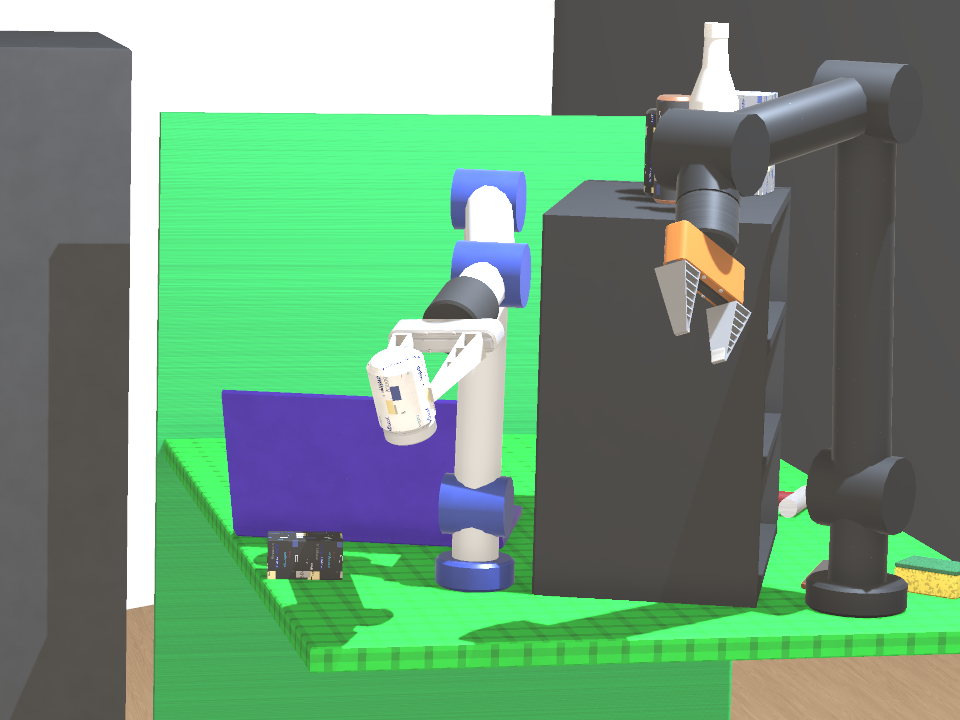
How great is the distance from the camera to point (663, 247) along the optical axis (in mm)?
3866

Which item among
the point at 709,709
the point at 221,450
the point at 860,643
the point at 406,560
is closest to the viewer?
the point at 860,643

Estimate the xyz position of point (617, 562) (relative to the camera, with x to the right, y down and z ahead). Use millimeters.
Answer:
(167, 246, 3930)

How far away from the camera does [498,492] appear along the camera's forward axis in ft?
12.958

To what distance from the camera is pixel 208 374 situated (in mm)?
4947

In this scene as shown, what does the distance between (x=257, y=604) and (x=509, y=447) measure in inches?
18.33

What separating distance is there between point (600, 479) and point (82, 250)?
1.456 m

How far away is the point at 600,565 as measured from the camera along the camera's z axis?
3.934 m

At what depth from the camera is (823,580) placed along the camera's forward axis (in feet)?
12.840

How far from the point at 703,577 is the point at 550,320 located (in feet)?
1.189

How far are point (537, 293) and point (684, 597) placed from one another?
119.4 cm

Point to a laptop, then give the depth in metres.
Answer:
(334,469), 4.173 metres

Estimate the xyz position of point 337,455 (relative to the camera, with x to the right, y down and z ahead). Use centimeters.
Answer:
(-18.3, 12.3, 416.0)

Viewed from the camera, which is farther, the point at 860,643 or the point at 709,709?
the point at 709,709

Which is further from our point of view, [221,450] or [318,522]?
[221,450]

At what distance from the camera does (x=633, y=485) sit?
12.839 feet

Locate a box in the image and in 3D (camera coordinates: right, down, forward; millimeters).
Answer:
(304,555), at (-217, 241, 3998)

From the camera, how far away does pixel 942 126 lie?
7.683 meters

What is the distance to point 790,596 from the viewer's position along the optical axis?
3.981 metres
